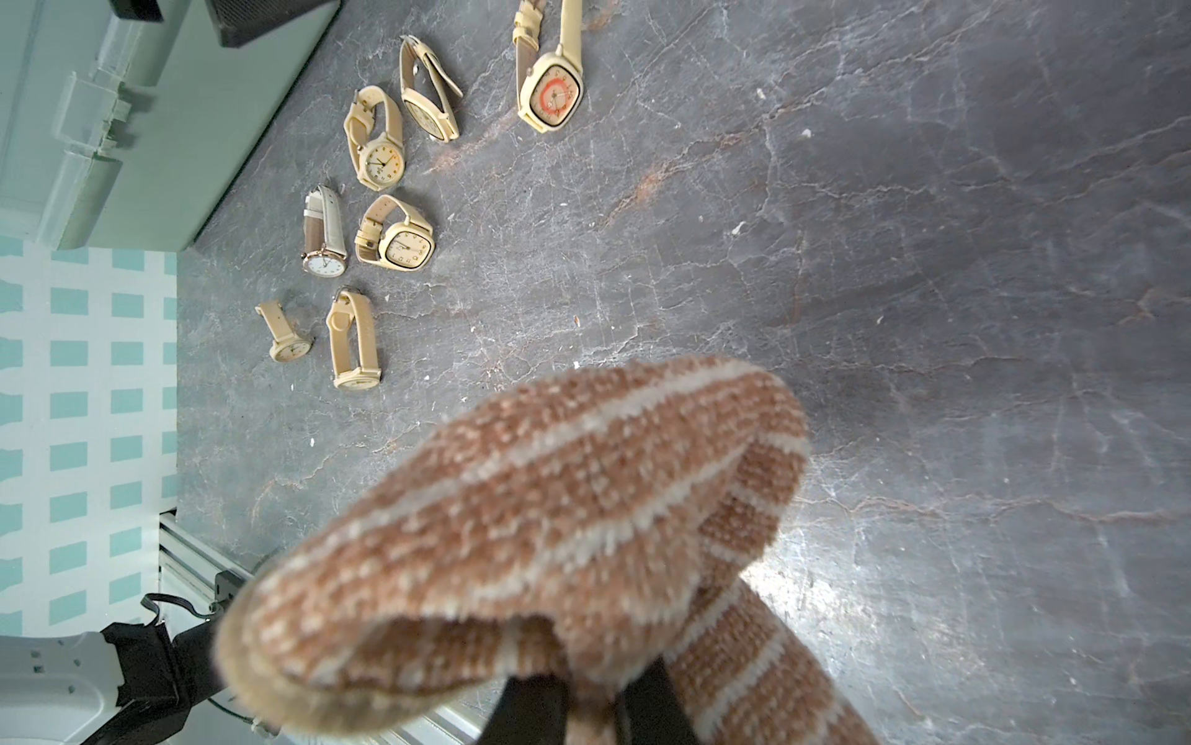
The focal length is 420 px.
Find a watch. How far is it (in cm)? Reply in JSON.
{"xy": [378, 156], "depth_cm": 31.5}
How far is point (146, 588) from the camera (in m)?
0.596
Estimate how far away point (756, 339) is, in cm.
20.6
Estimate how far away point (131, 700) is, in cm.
31.2
